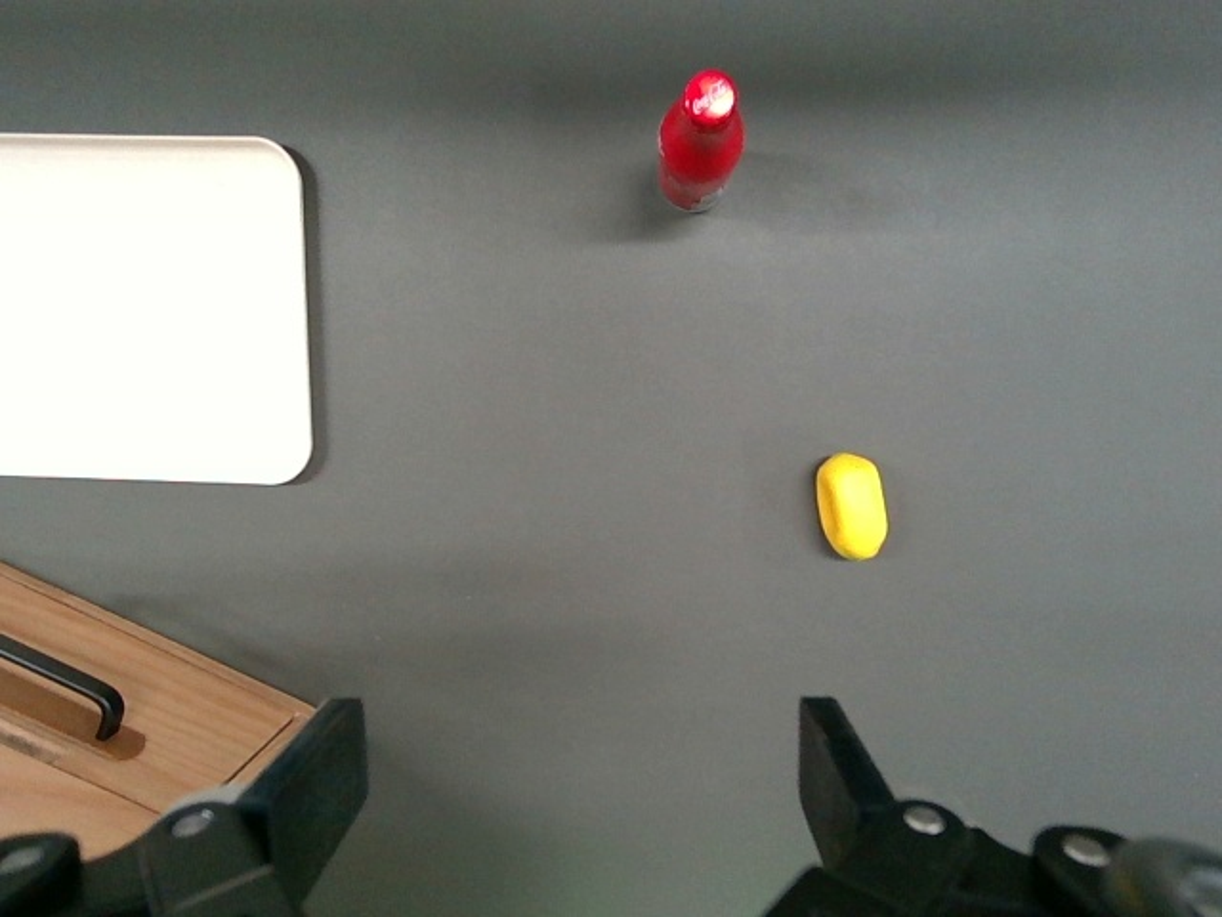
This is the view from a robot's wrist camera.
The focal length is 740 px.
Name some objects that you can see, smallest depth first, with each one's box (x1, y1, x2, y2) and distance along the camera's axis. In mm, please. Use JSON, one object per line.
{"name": "red bottle", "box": [659, 69, 745, 212], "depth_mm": 398}
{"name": "wooden drawer box", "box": [0, 564, 313, 858], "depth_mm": 523}
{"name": "yellow oval object", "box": [815, 453, 888, 560], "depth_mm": 529}
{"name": "white rectangular tray", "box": [0, 134, 311, 485], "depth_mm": 571}

